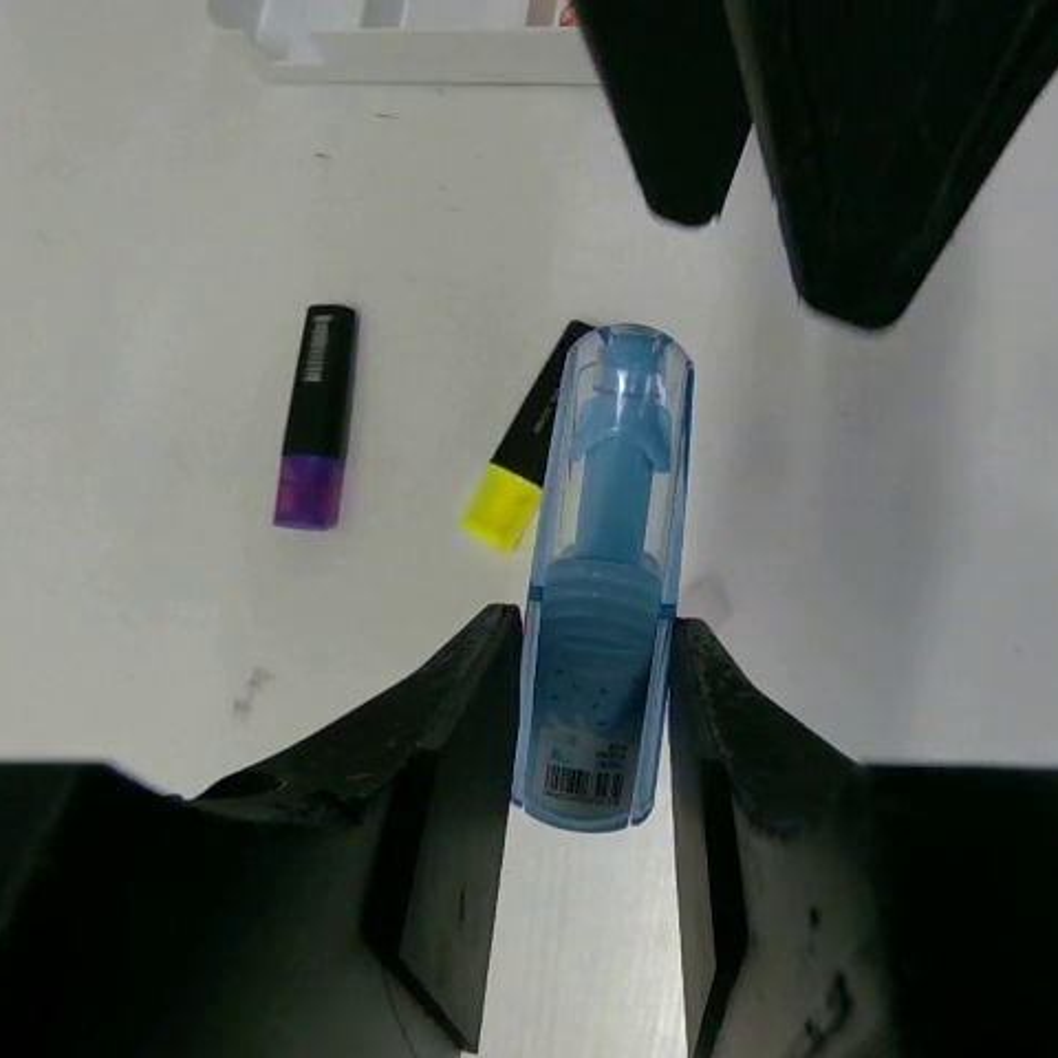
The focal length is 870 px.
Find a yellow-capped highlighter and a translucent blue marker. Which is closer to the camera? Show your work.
Yellow-capped highlighter: at (503, 508), depth ≈ 36.6 cm
Translucent blue marker: at (600, 611), depth ≈ 14.0 cm
Depths: 14.0 < 36.6
Closer: translucent blue marker
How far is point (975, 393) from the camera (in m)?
0.35
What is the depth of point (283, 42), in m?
0.43
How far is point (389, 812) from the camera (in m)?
0.07
